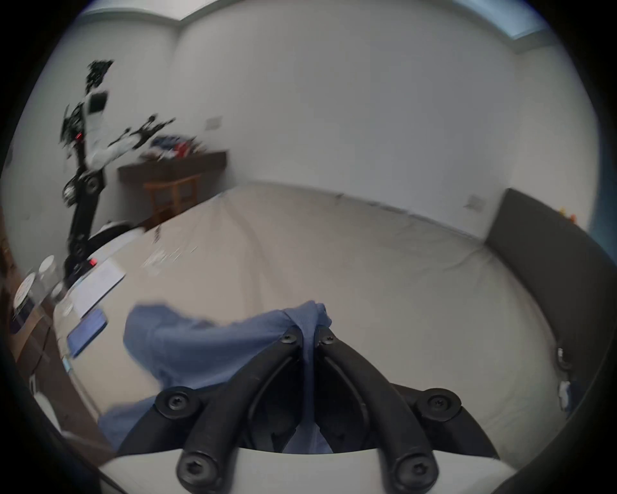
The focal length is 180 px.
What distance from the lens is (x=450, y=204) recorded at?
104.0 centimetres

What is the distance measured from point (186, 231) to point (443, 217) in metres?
1.566

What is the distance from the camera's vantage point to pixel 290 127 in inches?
43.15

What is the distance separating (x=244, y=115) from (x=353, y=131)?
2.720 feet

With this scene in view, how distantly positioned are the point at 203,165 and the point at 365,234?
1187mm

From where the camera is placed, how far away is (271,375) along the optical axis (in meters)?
0.062

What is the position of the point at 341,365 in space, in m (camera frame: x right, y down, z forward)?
(0.014, 0.050, 0.067)

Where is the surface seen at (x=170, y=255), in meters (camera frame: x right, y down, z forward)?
(-0.456, 0.025, 0.491)

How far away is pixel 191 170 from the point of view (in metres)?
1.001

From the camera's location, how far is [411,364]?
308mm

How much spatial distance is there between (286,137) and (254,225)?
0.802 meters

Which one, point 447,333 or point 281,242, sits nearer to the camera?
point 447,333

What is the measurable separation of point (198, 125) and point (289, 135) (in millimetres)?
911

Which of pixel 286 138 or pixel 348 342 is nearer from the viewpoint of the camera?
pixel 348 342

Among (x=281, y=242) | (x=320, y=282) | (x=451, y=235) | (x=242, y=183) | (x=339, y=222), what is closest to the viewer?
(x=320, y=282)

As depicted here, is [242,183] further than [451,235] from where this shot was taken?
Yes

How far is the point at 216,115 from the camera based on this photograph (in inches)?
44.69

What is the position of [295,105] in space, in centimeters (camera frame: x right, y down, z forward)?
(-8.8, -97.2, 100.5)

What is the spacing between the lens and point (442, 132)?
829 millimetres

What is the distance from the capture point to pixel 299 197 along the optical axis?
3.694 ft

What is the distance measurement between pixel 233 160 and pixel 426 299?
1.559m

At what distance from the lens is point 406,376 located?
283mm

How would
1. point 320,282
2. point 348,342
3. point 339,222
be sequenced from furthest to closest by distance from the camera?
1. point 339,222
2. point 320,282
3. point 348,342
